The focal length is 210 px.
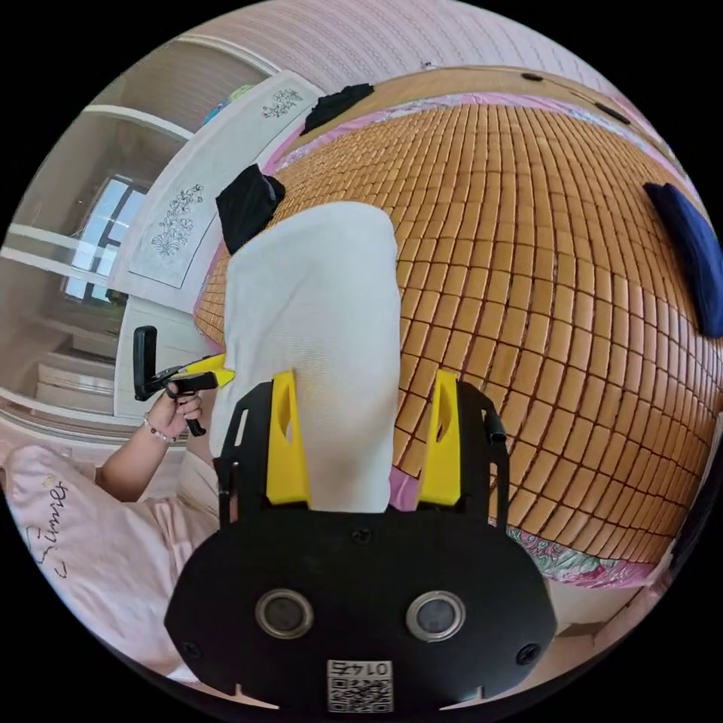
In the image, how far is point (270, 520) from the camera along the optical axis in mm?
45

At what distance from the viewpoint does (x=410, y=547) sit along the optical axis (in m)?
0.040

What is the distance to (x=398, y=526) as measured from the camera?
4.5 centimetres

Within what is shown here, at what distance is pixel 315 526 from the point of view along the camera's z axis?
1.77 inches

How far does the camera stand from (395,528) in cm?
4.5

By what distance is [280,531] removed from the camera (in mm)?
43

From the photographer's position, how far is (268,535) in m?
0.042
